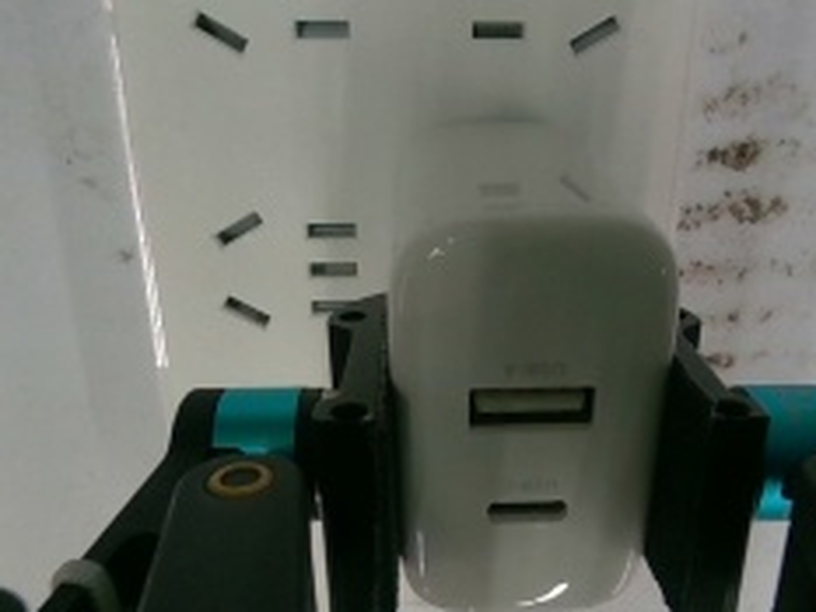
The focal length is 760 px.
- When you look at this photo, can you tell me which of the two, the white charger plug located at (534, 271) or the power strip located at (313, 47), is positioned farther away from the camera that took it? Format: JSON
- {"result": "power strip"}
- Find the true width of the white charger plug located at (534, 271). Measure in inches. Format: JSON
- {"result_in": 1.3}
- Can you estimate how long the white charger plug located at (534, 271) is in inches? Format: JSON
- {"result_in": 2.5}
